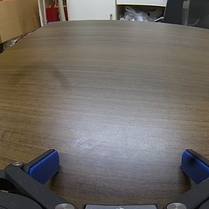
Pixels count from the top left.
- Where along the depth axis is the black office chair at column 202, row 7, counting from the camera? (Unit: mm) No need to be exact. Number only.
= 874
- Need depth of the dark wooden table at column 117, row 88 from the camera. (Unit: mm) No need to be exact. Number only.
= 230
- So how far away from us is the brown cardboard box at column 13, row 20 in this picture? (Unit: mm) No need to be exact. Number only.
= 1232
